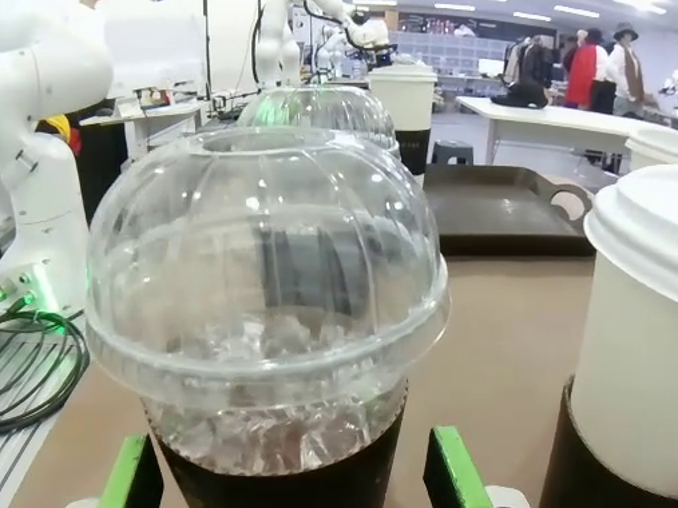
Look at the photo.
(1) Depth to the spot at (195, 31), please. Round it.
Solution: It's roughly 87in from the lens.
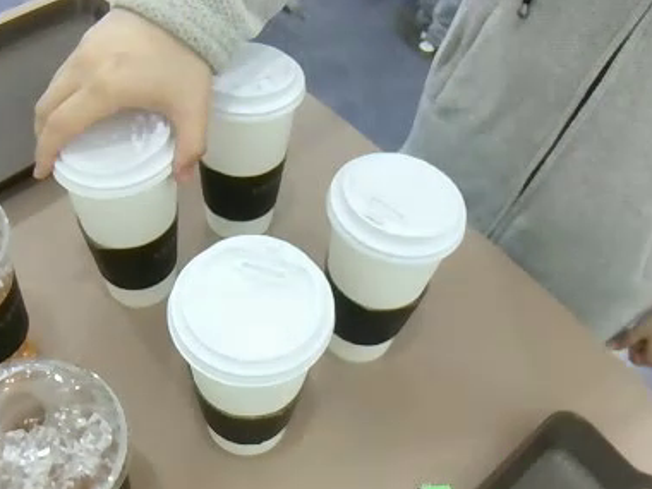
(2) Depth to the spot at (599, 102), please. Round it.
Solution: It's roughly 19in from the lens.
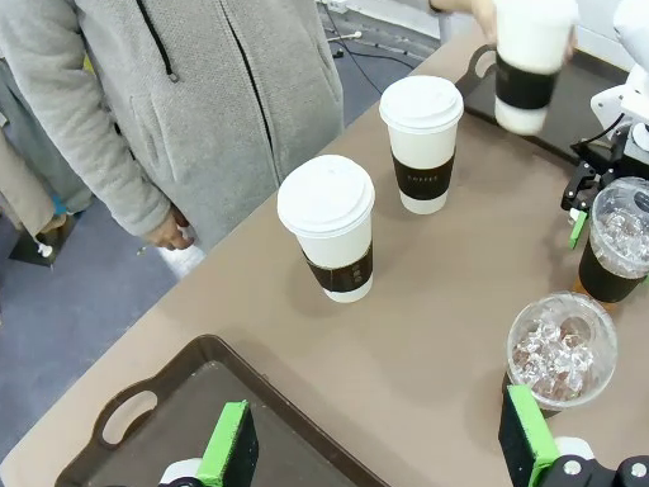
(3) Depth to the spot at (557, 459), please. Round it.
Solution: It's roughly 4in from the lens.
